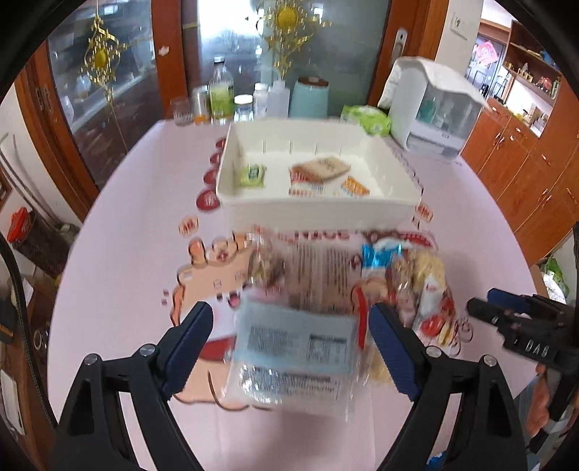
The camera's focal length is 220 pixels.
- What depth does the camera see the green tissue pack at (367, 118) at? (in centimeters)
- 53.1 centimetres.
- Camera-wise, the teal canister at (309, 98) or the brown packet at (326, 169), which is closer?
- The brown packet.
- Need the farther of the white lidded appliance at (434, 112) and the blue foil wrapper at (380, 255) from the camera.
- The white lidded appliance.
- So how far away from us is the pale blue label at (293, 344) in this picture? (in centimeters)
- 22.5 centimetres.
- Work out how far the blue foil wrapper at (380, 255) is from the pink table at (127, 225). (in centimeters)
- 44.5 centimetres.
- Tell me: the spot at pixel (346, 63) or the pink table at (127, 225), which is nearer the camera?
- The pink table at (127, 225).
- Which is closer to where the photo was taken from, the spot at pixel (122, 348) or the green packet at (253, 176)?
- The spot at pixel (122, 348).
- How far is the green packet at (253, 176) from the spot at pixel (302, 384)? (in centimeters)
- 34.5 centimetres.
